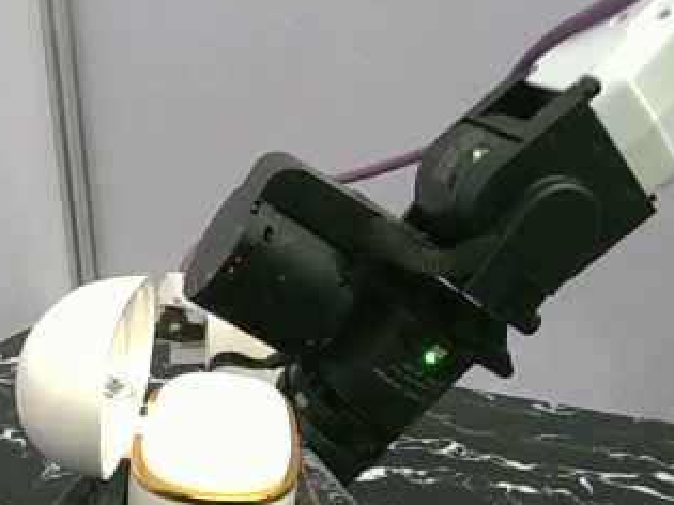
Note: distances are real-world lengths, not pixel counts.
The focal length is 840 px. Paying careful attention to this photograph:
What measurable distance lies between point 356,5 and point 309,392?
21.56 inches

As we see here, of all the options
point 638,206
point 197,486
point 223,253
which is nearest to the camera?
point 197,486

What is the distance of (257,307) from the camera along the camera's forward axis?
320 millimetres

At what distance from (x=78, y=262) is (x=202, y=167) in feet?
0.702

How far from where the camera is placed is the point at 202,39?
88.3 cm

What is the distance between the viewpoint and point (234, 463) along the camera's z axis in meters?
0.107

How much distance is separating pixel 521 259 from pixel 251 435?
8.85 inches

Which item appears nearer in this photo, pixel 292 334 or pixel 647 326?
pixel 292 334

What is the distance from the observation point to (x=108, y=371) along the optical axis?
0.386 ft

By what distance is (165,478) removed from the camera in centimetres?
10.1

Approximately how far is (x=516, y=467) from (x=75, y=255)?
1.947 feet

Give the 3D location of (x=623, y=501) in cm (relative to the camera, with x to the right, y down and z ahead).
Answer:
(20.9, 18.4, 62.6)

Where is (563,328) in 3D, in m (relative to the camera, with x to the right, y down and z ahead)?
(0.215, 0.076, 0.836)

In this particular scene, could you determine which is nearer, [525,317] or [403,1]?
[525,317]

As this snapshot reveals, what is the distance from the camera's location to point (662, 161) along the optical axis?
33.7cm

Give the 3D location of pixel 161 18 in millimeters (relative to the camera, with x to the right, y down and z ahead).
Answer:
(-186, -243, 893)

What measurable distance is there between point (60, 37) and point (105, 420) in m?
0.896

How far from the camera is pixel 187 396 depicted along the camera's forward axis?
0.391 feet

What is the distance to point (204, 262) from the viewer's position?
1.082ft

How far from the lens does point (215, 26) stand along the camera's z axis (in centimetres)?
87.5

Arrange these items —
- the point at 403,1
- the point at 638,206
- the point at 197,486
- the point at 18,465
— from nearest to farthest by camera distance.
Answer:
the point at 197,486 < the point at 638,206 < the point at 18,465 < the point at 403,1

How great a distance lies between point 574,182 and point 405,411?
0.111 meters

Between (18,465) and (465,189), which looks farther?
(18,465)
